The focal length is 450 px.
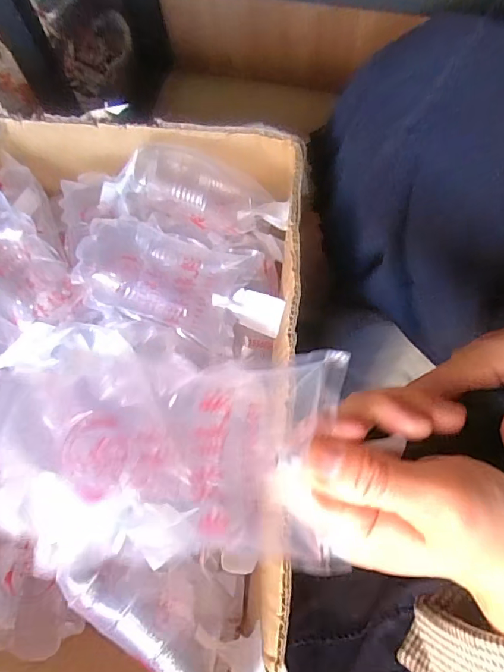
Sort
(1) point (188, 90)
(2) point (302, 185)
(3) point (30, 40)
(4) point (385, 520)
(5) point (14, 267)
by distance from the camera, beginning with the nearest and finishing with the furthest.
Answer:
(4) point (385, 520) → (2) point (302, 185) → (5) point (14, 267) → (3) point (30, 40) → (1) point (188, 90)

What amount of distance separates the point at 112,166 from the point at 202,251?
5.70 inches

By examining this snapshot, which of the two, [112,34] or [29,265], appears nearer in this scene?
[29,265]

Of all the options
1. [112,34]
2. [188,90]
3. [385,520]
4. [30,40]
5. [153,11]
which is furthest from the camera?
[188,90]

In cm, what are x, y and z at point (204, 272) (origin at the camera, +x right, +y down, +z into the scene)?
(-3.8, -5.1, 36.1)

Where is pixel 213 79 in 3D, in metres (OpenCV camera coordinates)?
(-0.067, -0.450, 0.795)

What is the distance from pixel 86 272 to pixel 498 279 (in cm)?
30.4

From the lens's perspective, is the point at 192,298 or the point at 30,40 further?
the point at 30,40

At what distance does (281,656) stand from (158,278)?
26.0cm

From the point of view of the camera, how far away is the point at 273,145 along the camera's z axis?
0.364m

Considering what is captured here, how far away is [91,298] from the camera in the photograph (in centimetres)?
32.1

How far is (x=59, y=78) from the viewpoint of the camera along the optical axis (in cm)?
55.4

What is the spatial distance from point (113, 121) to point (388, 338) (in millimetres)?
392

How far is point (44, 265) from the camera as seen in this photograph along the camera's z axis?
0.383 m

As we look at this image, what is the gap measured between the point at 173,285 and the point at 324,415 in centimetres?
20.7

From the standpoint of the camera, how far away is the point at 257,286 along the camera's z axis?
0.379 metres

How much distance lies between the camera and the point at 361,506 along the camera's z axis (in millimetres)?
180

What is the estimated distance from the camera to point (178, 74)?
2.510 ft

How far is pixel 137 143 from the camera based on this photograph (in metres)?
0.382

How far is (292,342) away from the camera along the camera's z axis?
0.296m

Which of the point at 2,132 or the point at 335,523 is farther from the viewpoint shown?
the point at 2,132

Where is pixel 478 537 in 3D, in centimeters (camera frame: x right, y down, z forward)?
(8.4, 7.5, 16.8)

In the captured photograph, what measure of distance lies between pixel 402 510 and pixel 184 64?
0.787 metres
